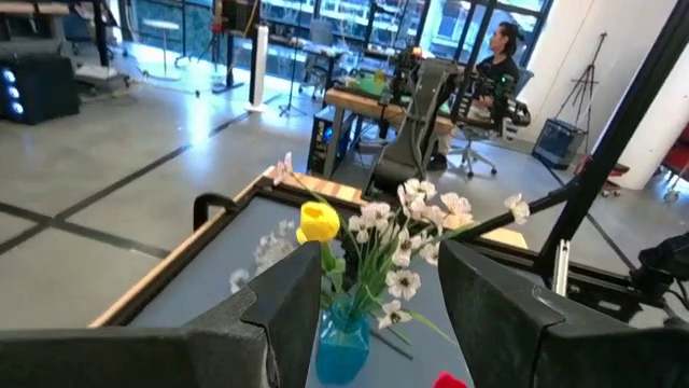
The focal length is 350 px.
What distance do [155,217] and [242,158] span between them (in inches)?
37.70

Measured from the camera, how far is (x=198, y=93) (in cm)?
398.5

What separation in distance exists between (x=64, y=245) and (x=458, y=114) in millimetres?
2245

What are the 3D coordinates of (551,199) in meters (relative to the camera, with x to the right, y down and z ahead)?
(0.441, 0.006, 0.751)

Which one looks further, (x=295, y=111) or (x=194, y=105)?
(x=295, y=111)

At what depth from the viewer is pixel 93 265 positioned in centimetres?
159.4

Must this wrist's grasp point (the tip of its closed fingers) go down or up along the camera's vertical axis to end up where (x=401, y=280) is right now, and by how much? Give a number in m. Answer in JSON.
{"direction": "down", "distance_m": 0.064}

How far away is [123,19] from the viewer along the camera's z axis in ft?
14.339

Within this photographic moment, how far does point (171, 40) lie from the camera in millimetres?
4464

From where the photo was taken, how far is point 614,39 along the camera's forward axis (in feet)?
13.395

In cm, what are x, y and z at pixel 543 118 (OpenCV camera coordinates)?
(259.6, -105.5, 461.0)

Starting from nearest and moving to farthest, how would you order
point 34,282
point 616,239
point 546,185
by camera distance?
point 34,282 → point 616,239 → point 546,185

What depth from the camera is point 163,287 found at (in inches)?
22.55

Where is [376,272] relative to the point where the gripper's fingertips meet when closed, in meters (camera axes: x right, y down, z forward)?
(0.019, 0.058, 0.252)

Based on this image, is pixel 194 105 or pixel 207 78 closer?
pixel 194 105

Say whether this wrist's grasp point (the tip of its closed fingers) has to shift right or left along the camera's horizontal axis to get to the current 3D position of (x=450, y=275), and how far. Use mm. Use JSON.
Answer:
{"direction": "right", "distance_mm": 18}

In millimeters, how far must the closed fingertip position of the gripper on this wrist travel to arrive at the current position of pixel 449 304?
25

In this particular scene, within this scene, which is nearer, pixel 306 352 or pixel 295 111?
pixel 306 352

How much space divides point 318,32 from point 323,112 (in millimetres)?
1999

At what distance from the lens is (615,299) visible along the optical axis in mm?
811

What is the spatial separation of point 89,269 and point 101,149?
130.2 centimetres

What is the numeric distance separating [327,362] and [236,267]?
0.276 metres

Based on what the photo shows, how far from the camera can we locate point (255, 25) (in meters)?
3.696

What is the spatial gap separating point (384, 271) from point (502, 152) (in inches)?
183.66

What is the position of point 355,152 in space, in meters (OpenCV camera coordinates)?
(0.066, -0.387, 3.026)

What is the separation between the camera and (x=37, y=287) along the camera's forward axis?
56.74 inches

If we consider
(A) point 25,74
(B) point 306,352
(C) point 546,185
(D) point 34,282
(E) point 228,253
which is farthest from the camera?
(C) point 546,185
